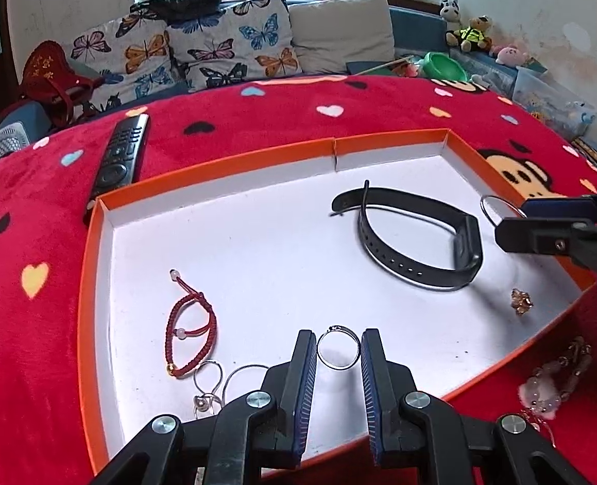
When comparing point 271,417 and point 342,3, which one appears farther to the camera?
point 342,3

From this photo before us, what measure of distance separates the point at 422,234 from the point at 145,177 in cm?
22.8

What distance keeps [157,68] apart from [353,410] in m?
1.588

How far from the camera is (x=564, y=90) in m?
1.089

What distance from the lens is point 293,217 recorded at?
0.706 ft

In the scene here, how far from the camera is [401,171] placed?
0.253 meters

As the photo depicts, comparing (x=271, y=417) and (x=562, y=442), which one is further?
(x=562, y=442)

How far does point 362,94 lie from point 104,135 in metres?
0.326

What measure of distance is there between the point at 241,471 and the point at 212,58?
5.069ft

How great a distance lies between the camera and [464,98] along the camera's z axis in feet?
1.382

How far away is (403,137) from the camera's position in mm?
248

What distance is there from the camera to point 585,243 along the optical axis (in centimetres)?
9.1

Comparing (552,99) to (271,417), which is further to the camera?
(552,99)

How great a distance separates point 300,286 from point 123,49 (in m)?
1.542

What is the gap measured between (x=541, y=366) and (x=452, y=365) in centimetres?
6.3

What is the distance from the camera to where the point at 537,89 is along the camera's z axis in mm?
1119

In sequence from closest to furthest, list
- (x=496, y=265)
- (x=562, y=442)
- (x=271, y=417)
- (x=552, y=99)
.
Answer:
(x=271, y=417)
(x=562, y=442)
(x=496, y=265)
(x=552, y=99)

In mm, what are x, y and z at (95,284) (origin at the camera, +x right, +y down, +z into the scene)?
(-121, 23, 158)

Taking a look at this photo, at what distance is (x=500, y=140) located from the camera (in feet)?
1.074

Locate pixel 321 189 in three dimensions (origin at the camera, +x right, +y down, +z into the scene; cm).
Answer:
(1.7, -3.9, 23.5)

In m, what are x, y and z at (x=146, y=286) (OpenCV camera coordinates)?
(-0.094, 0.025, 0.177)

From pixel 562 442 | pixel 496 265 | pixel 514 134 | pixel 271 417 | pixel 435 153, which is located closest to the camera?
pixel 271 417

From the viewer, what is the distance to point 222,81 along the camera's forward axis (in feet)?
4.082
